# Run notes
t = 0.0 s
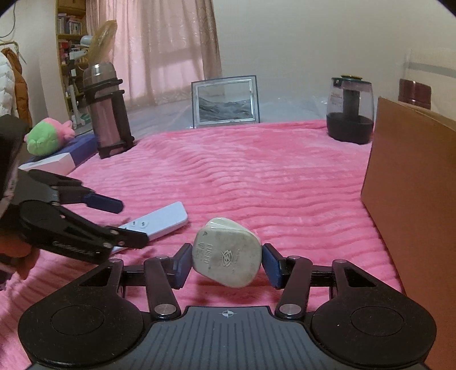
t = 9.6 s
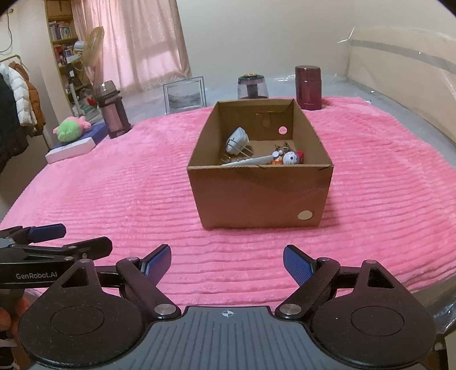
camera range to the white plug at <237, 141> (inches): 21
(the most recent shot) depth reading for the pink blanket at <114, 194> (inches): 21
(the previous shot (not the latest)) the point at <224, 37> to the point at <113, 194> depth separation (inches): 24
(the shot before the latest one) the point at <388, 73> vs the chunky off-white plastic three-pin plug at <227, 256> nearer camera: chunky off-white plastic three-pin plug at <227, 256>
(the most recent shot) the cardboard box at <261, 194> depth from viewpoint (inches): 13
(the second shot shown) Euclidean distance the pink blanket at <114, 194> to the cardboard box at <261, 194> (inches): 17
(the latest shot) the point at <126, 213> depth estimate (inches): 18
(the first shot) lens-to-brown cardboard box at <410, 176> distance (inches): 5
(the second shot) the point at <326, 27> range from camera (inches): 43
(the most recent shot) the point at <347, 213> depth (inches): 14
